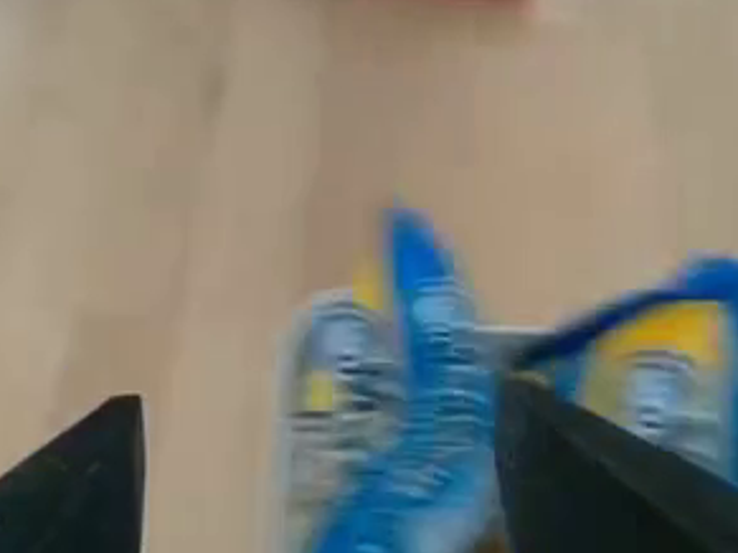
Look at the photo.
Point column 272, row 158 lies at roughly 0.374 meters from the camera.
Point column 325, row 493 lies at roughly 0.207 meters from the camera.
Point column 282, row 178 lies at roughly 0.368 meters from the camera.
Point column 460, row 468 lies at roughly 0.194 meters from the camera.
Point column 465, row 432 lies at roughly 0.199 meters from the camera.
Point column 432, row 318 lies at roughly 0.212 meters from the camera.
